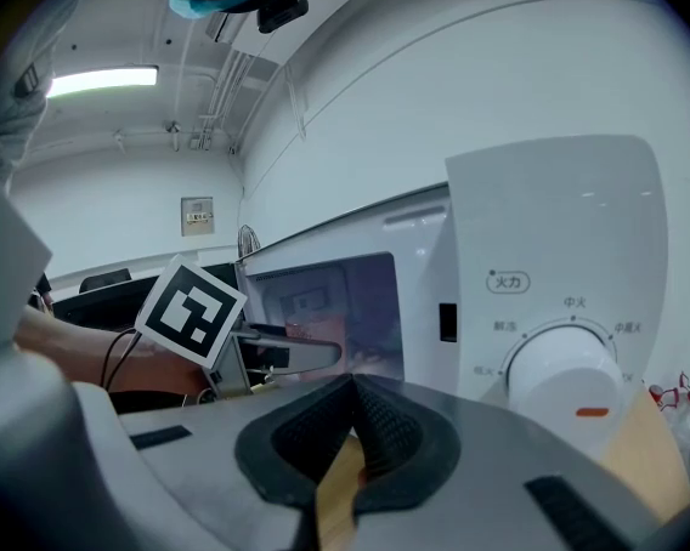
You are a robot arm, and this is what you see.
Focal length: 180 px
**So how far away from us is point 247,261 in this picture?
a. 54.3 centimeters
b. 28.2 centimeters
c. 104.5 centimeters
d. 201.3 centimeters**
b

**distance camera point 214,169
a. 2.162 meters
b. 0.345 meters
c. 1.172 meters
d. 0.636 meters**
a

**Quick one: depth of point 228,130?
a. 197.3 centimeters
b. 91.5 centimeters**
a

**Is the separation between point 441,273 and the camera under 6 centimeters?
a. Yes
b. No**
b

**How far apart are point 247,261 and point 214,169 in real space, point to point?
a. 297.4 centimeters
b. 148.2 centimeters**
a

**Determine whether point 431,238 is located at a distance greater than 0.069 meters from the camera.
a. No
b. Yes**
b

